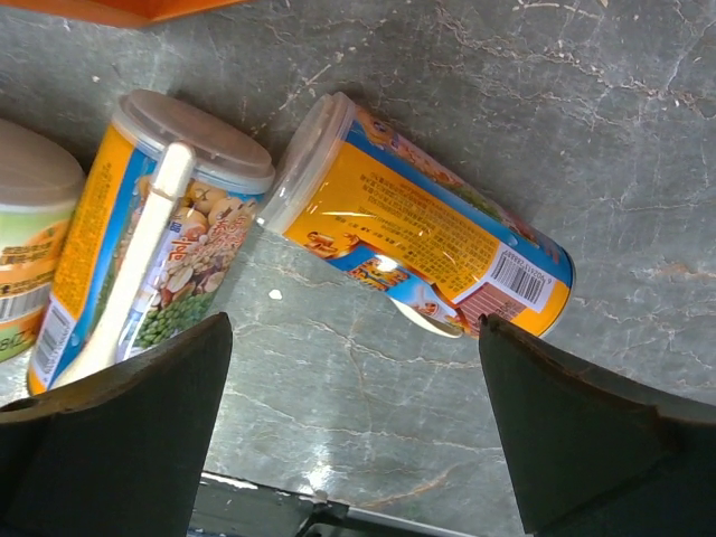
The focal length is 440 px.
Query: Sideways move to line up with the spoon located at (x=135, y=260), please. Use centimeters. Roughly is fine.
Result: Around 8 centimeters to the left.
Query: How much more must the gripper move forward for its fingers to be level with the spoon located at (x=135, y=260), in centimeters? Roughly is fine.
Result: Close to 2 centimeters.
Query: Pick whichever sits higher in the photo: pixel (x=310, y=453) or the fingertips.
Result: The fingertips are higher in the photo.
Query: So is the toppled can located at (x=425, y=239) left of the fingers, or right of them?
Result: Pretty sure it's right.
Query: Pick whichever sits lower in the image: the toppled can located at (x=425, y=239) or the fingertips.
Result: In the image, the fingertips appear lower than the toppled can located at (x=425, y=239).
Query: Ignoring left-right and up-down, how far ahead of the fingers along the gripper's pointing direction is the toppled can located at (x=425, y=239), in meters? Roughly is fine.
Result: Roughly 0.04 meters ahead of the tips.
